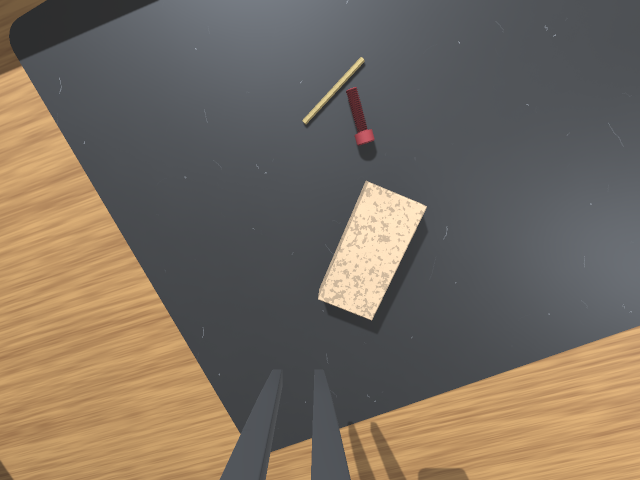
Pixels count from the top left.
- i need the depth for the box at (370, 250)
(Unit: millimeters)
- Roughly 228 millimeters.
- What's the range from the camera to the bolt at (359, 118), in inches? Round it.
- It's about 9 inches away.
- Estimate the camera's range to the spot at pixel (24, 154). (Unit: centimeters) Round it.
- Depth: 25 centimeters.
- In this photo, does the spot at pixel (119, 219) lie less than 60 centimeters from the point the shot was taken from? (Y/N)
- Y
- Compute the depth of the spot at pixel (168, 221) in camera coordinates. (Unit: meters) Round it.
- I'd estimate 0.25 meters.
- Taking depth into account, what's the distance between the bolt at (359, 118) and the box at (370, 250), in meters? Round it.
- Looks like 0.09 meters.
